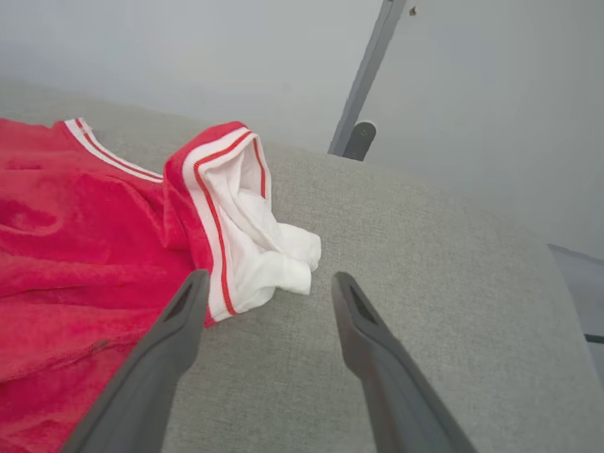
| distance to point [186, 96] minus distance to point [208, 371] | 31.0 centimeters |
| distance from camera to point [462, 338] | 26.8 centimeters |
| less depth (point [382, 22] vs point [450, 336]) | point [450, 336] |
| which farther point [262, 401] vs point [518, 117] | point [518, 117] |
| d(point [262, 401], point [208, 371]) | 3.9 centimeters |
